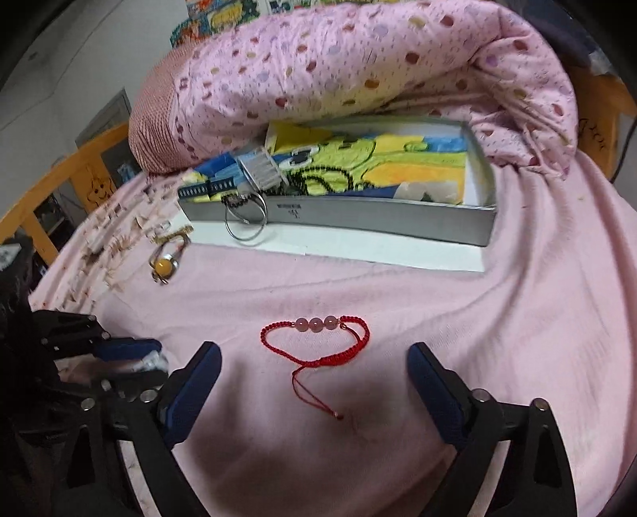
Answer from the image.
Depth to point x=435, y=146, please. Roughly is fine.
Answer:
27cm
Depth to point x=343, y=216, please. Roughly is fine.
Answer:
19cm
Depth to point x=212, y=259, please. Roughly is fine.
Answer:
21cm
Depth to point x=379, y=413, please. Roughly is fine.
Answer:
10cm
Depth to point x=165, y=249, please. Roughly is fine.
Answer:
25cm
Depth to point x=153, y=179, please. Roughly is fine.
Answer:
49cm
